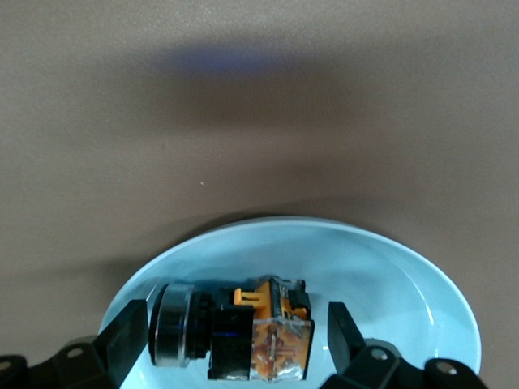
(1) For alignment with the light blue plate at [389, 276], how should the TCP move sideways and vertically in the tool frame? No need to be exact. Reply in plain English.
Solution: 7 cm to the right and 2 cm up in the tool frame.
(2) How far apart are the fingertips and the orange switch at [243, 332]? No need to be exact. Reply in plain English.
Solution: That's about 4 cm.
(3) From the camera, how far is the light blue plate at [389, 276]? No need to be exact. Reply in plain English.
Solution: I'd say 15 cm.
